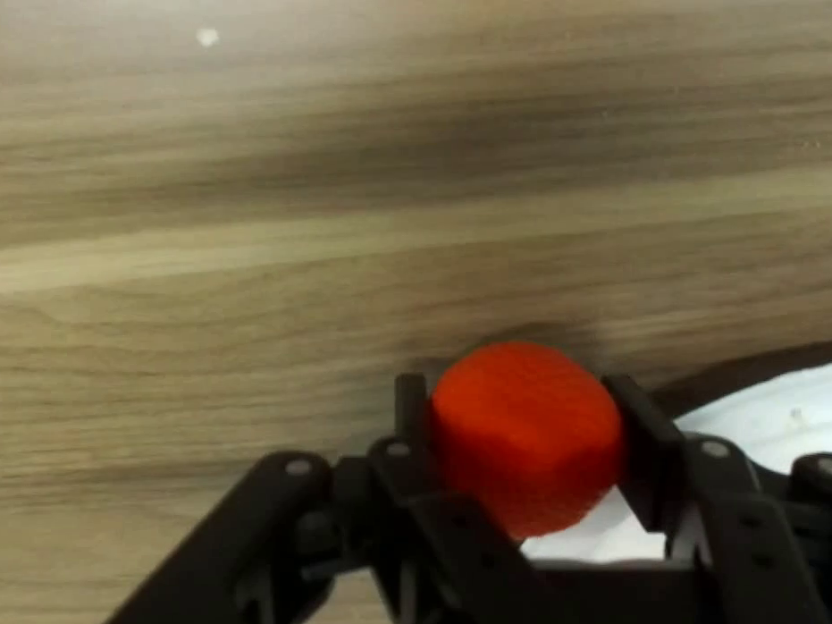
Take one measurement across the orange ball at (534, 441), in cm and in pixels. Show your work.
Physical size ≈ 4.3 cm
Edge pixels: (447, 371), (601, 495)
Apparent size = √((601 − 447)² + (495 − 371)²) = 198 px
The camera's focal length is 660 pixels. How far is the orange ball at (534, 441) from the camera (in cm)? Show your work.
Distance from the camera = focal length × physical size / apparent size = 660 × 4.3 / 198 = 14.3 cm
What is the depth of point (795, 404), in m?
0.159
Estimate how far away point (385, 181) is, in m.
0.160
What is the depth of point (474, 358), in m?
0.158
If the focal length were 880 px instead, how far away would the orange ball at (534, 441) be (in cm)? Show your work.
Distance from the camera = focal length × physical size / apparent size = 880 × 4.3 / 198 = 19.1 cm
